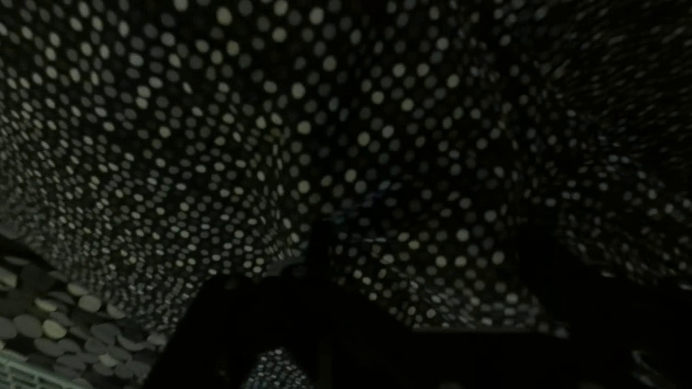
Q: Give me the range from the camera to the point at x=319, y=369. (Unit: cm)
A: About 10.1 cm.
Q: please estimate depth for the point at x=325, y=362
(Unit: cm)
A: About 9.9 cm.
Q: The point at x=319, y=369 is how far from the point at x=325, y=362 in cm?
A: About 0.4 cm.
